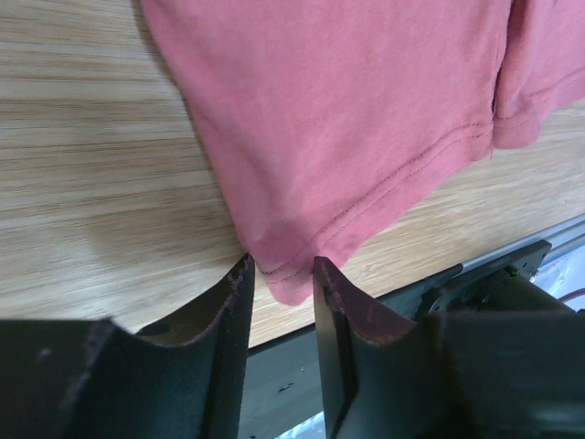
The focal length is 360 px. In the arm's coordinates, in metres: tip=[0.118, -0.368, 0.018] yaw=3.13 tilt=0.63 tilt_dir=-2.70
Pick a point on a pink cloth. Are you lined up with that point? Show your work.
Pink cloth: at (335, 110)
Going straight down, the gripper lands at: (282, 262)
Gap right in the picture ≈ 0.022 m
Gap up in the picture ≈ 0.060 m
Picture right, in the arm's axes = (cos(yaw), sin(yaw)) = (cos(3.13), sin(3.13)) = (-1.000, 0.012)
Picture up, in the arm's axes = (-sin(yaw), cos(yaw)) = (-0.012, -1.000)
Move = gap right × picture right + gap up × picture up = 0.022 × (-1.000, 0.012) + 0.060 × (-0.012, -1.000) = (-0.023, -0.060) m
Target = tip + move = (0.118, -0.368) + (-0.023, -0.060) = (0.095, -0.428) m
Distance to move = √((-0.023)² + (-0.060)²) = 0.064 m
Lined up (within 0.02 m)? 0.064 ≥ 0.02, so no
